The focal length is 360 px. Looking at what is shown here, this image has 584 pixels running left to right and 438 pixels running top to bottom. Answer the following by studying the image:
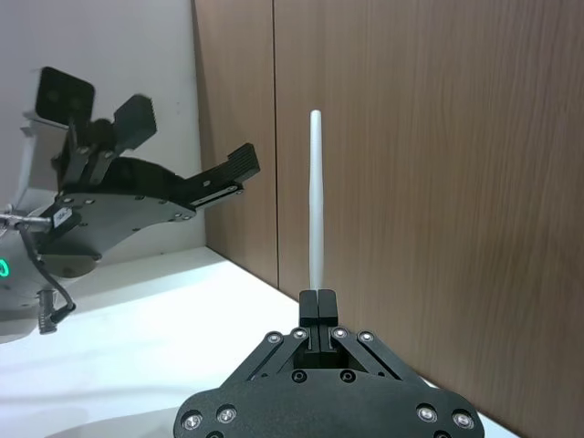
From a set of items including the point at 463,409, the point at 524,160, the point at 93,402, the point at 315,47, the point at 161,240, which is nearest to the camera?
the point at 463,409

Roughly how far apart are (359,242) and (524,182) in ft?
0.761

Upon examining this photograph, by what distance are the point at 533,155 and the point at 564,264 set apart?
0.101 m

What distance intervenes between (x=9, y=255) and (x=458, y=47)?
1.423 ft

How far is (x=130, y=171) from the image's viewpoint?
20.6 cm

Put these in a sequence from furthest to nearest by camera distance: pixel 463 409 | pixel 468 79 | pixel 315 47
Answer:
pixel 315 47 > pixel 468 79 > pixel 463 409

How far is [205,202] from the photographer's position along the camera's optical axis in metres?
0.243

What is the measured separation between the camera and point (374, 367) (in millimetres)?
119

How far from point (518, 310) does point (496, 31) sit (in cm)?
27.1

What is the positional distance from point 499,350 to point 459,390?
8.1cm

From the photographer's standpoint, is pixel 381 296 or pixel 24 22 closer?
pixel 381 296

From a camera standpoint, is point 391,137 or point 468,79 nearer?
point 468,79

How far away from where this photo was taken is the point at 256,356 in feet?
0.409

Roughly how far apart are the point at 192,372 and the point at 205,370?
0.018 meters

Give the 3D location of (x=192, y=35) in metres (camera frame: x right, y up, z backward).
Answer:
(-0.246, 0.451, -0.872)

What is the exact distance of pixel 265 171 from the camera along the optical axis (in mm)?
701

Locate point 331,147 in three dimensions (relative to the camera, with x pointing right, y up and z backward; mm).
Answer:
(57, 108, -540)

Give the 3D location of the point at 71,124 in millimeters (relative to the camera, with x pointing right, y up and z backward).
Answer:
(-99, 42, -159)

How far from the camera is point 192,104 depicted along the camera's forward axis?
0.908 m

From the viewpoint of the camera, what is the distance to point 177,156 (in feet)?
3.013

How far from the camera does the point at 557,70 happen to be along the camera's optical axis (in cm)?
30.0

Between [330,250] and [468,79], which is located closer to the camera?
[468,79]

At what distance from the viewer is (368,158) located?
0.484m
